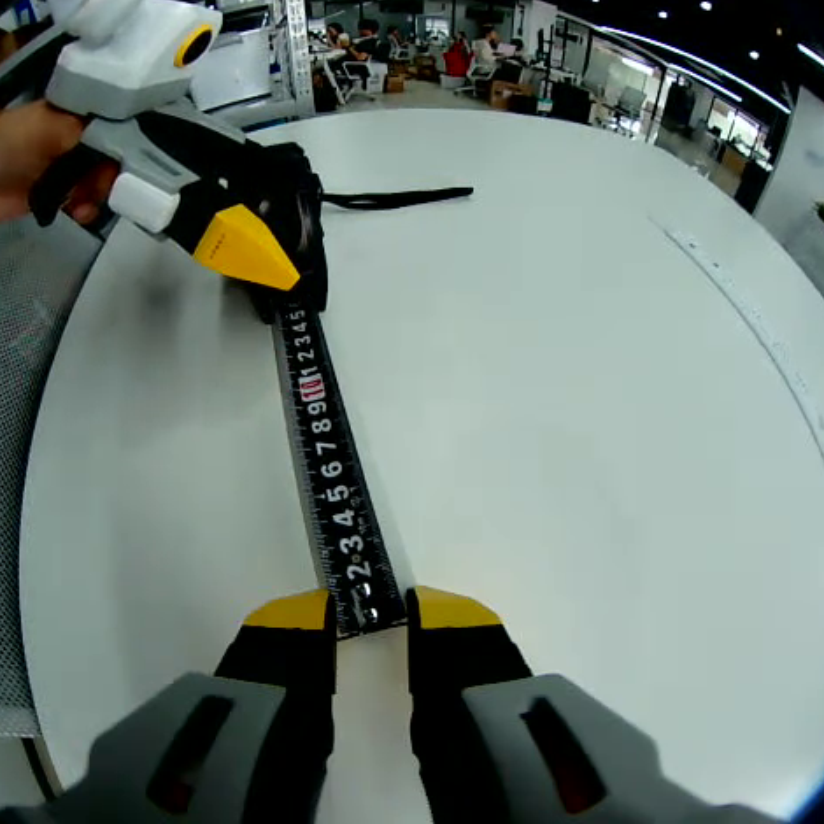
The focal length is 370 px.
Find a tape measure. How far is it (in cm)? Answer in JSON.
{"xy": [348, 547], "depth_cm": 11.9}
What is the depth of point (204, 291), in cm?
21.6
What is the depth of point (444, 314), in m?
0.195
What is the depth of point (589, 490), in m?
0.141
